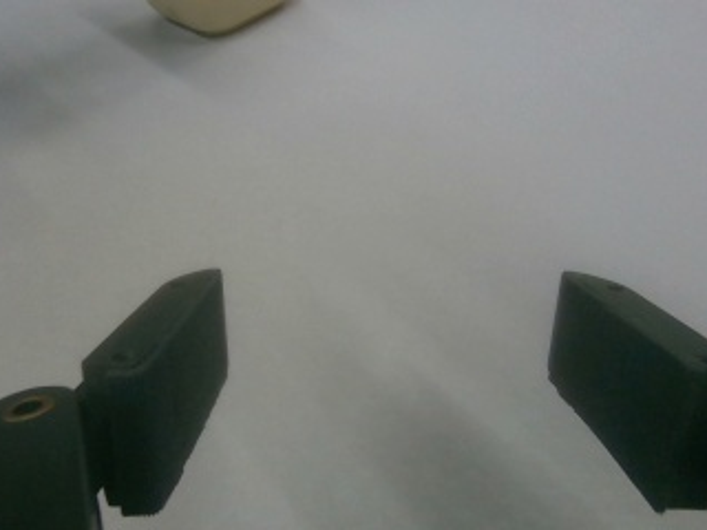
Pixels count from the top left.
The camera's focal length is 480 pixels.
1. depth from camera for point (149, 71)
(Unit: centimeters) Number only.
27.7
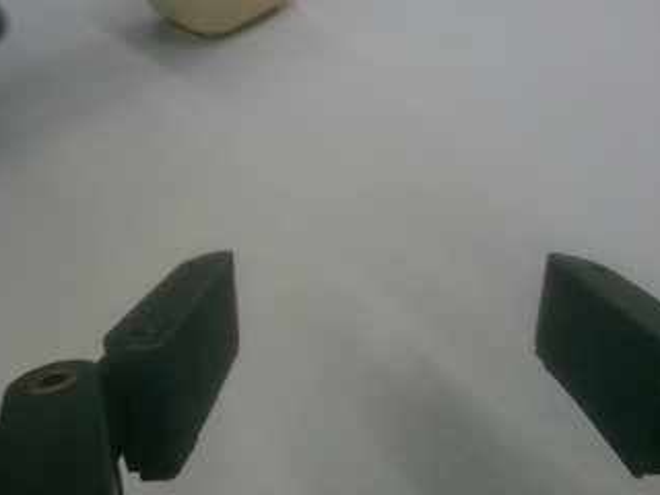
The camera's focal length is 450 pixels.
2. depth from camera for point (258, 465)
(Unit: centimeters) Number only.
12.9
